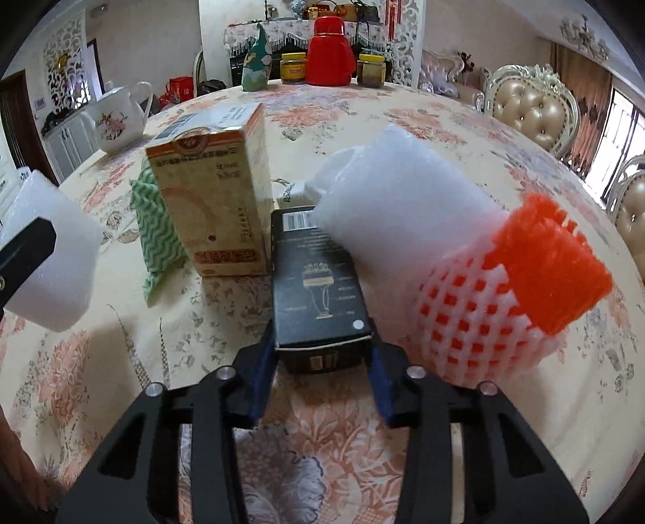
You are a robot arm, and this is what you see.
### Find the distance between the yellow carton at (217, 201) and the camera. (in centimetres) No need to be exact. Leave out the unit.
11

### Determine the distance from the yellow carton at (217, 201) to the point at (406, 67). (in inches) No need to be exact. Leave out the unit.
101

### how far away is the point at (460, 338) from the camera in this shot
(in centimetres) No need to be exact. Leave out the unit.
8

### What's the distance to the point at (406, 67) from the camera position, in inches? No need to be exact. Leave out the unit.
67

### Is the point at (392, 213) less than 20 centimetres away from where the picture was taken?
Yes

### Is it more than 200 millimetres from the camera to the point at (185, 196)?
No

